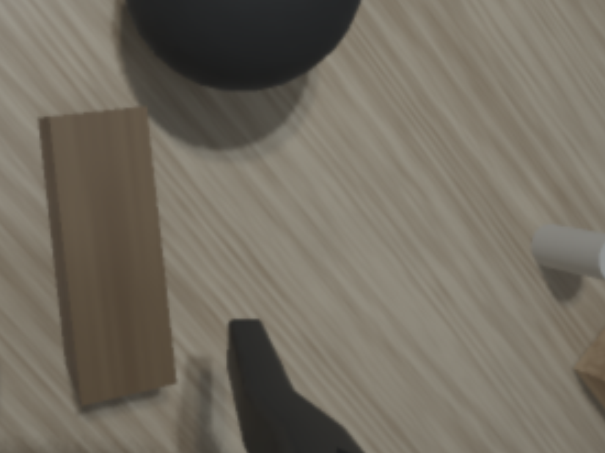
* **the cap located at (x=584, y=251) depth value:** 10.3 in.
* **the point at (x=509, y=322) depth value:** 11.1 in.
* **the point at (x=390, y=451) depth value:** 10.4 in.
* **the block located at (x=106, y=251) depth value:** 6.9 in.
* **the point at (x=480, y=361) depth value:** 10.9 in.
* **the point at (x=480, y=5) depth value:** 10.2 in.
